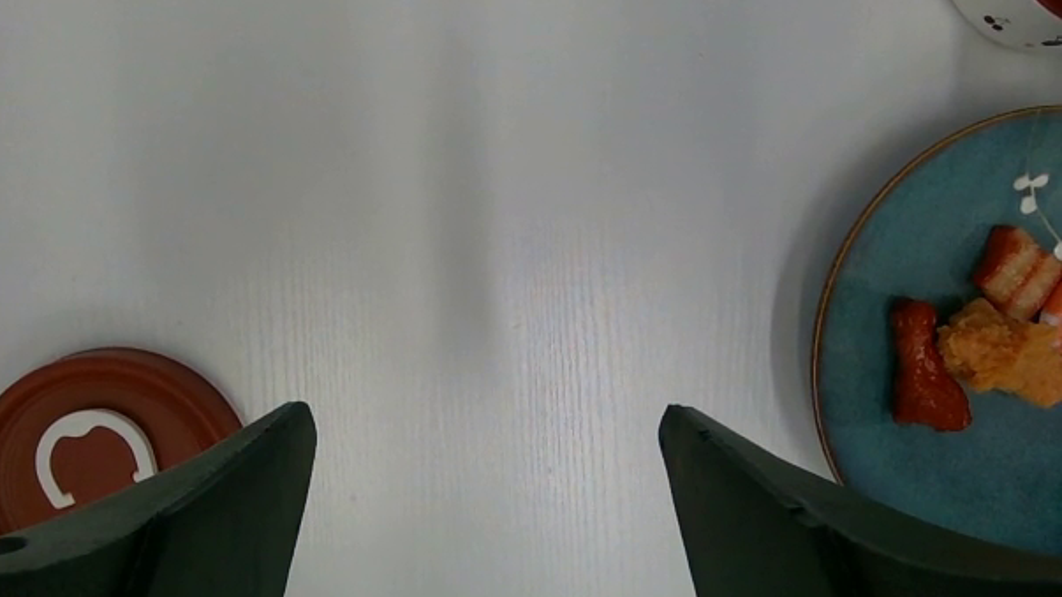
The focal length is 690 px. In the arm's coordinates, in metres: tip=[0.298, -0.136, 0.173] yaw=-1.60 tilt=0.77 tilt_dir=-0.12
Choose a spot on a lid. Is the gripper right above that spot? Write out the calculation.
Lid: pixel (95, 446)
Where the gripper would land: (465, 345)
Error right in the picture ~ -0.158 m
Error up in the picture ~ -0.043 m
Picture right, in the arm's axes = (cos(yaw), sin(yaw)) = (cos(-1.60), sin(-1.60)) = (-0.029, -1.000)
Picture up, in the arm's axes = (-sin(yaw), cos(yaw)) = (1.000, -0.029)
Move = error right * picture right + error up * picture up = -0.158 * (-0.029, -1.000) + (-0.043) * (1.000, -0.029) = (-0.038, 0.159) m
Target = tip + move = (0.298, -0.136) + (-0.038, 0.159) = (0.260, 0.023) m
Distance to move = sqrt((-0.038)**2 + 0.159**2) = 0.163 m
Lined up (within 0.02 m)? 0.163 >= 0.02, so no
